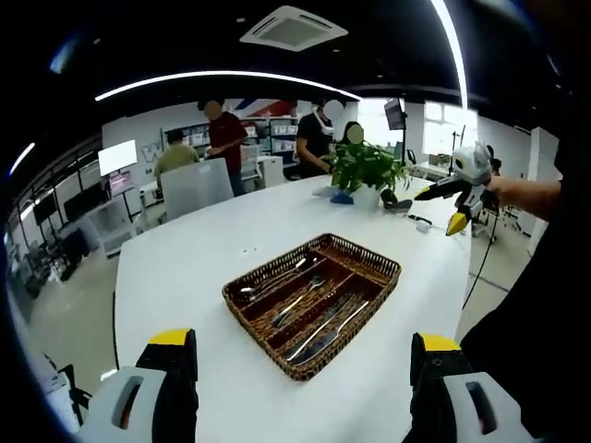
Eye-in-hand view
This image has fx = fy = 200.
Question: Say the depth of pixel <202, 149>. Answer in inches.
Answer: ~154 inches

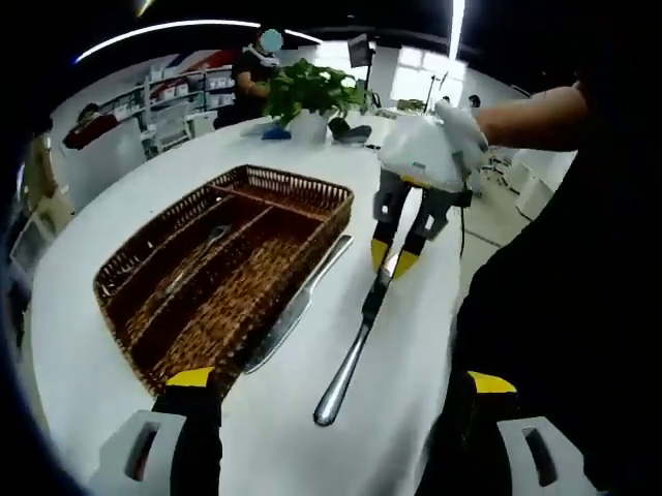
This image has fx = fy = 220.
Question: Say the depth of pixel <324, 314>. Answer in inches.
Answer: ~9 inches

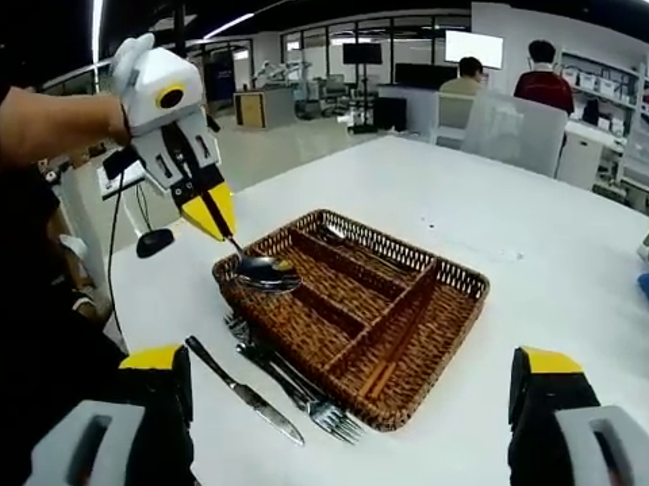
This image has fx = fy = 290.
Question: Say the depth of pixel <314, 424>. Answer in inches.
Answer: ~11 inches

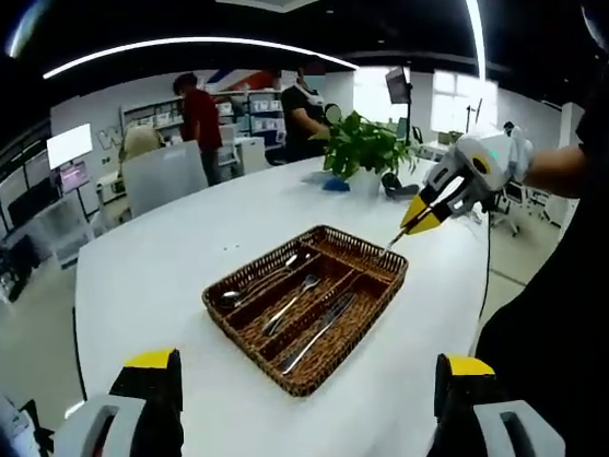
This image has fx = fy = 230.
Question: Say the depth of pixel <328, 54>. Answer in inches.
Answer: ~162 inches

